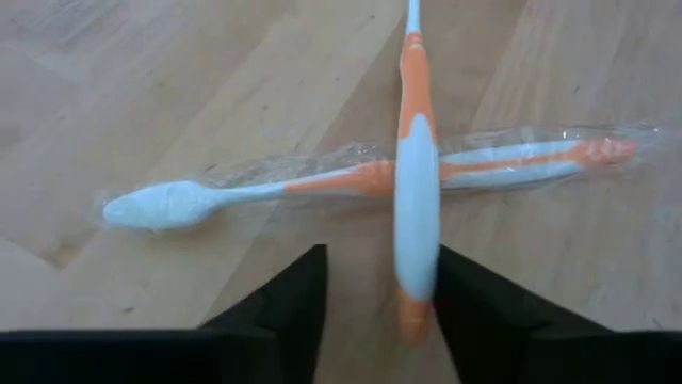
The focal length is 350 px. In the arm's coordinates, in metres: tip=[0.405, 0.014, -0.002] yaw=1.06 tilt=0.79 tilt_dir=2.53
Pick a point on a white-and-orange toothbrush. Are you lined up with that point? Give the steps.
White-and-orange toothbrush: at (418, 180)
Going straight down, the gripper lands at: (373, 258)
Gap right in the image ≈ 0.010 m
Gap up in the image ≈ 0.018 m
Image right, in the arm's axes = (cos(yaw), sin(yaw)) = (cos(1.06), sin(1.06)) = (0.489, 0.872)
Image up, in the arm's axes = (-sin(yaw), cos(yaw)) = (-0.872, 0.489)
Move = gap right × image right + gap up × image up = 0.010 × (0.489, 0.872) + 0.018 × (-0.872, 0.489) = (-0.011, 0.018) m
New position = tip + move = (0.405, 0.014) + (-0.011, 0.018) = (0.394, 0.032) m
Length of the move = √((-0.011)² + 0.018²) = 0.021 m
Lined up (within 0.02 m)? 0.021 ≥ 0.02, so no
